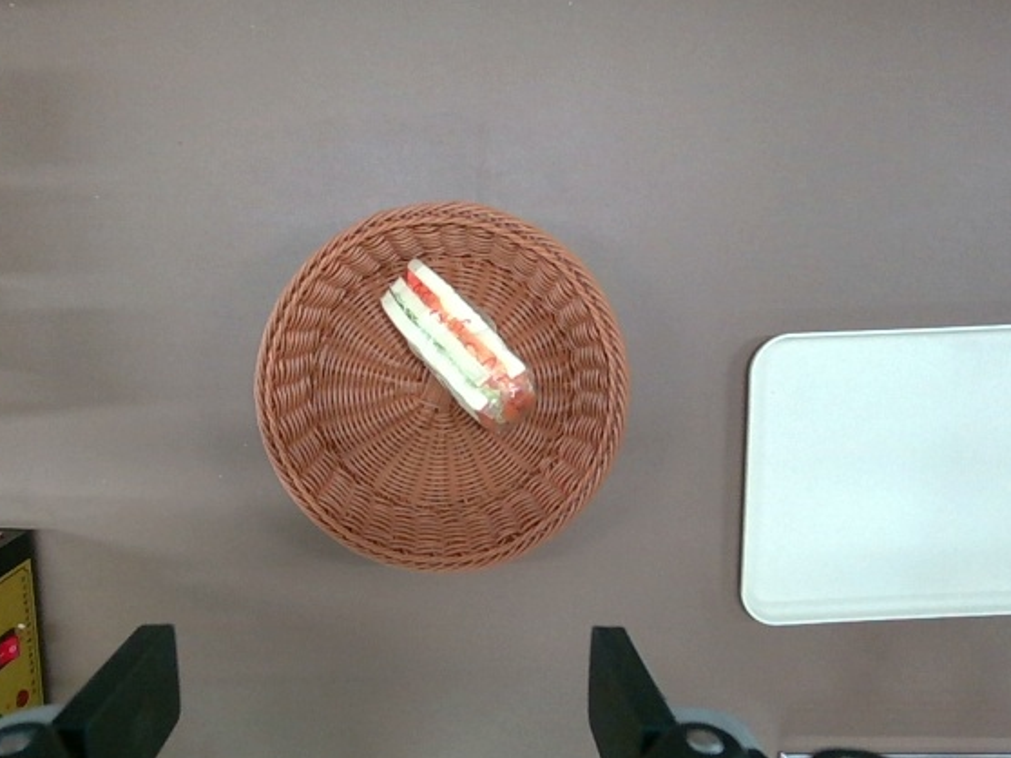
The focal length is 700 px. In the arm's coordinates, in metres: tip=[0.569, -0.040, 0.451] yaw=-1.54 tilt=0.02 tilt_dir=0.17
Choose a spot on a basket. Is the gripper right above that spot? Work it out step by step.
Basket: at (346, 457)
Spot straight below the gripper: (425, 400)
Error right in the picture: about -0.069 m
Error up in the picture: about -0.049 m
Picture right, in the arm's axes = (cos(yaw), sin(yaw)) = (cos(-1.54), sin(-1.54)) = (0.031, -1.000)
Picture up, in the arm's axes = (-sin(yaw), cos(yaw)) = (1.000, 0.031)
Move = error right * picture right + error up * picture up = -0.069 * (0.031, -1.000) + (-0.049) * (1.000, 0.031) = (-0.051, 0.067) m
Goal = tip + move = (0.569, -0.040) + (-0.051, 0.067) = (0.518, 0.027) m
Distance to move = sqrt((-0.051)^2 + 0.067^2) = 0.084 m
Lined up (within 0.02 m)? 0.084 >= 0.02, so no
